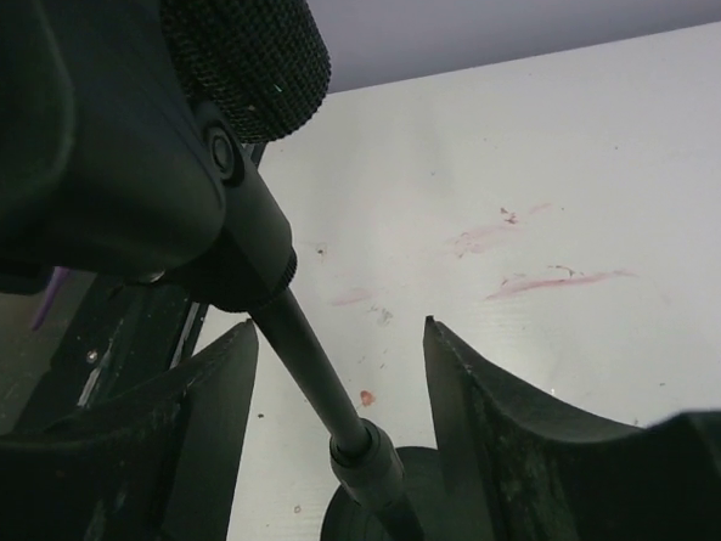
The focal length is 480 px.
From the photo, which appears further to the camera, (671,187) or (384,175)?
(384,175)

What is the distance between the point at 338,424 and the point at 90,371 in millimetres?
362

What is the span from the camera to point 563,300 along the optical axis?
0.365 meters

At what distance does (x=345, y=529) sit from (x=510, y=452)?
254 mm

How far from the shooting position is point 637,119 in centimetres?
49.2

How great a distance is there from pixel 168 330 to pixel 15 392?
5.75 inches

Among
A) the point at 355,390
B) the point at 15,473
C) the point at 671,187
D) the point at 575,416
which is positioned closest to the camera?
the point at 15,473

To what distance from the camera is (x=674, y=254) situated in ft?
1.216

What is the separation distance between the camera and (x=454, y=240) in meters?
0.435

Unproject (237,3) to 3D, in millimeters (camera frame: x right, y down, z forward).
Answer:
(-22, -48, 84)

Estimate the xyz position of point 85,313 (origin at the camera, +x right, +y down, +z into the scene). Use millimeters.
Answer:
(-277, 43, 478)

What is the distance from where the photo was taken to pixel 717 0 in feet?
2.019

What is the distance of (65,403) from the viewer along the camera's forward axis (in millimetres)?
405

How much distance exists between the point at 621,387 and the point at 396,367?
0.152 metres

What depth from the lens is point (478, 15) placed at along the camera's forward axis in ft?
2.103

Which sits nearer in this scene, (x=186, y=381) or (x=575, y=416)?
(x=575, y=416)

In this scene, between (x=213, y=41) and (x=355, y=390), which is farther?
(x=355, y=390)

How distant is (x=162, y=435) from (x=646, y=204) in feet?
1.459

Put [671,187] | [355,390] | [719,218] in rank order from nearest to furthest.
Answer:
[355,390] → [719,218] → [671,187]

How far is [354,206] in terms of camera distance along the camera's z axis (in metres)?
0.501

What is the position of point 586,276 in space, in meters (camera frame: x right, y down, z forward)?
(0.179, 0.005, 0.376)

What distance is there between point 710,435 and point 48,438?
7.2 cm

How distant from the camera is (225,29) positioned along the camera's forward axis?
0.086 metres
